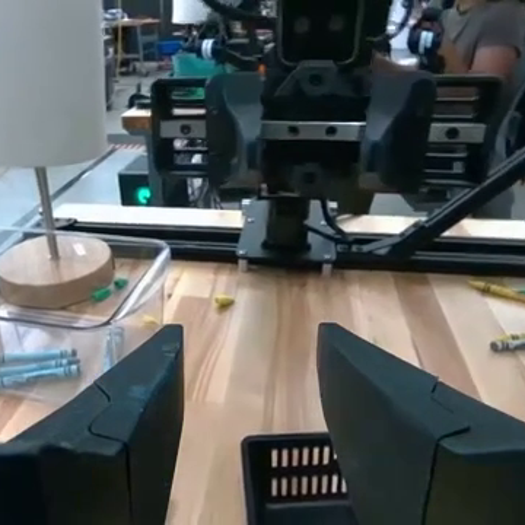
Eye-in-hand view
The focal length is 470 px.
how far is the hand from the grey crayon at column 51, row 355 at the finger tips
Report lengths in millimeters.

About 324 mm.

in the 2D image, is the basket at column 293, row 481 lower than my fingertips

Yes.

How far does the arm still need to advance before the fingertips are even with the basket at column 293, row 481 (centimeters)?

About 15.7 cm.

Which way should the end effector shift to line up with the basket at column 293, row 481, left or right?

Right.

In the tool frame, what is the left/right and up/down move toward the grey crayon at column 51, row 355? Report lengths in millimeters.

Left: 145 mm, down: 149 mm.

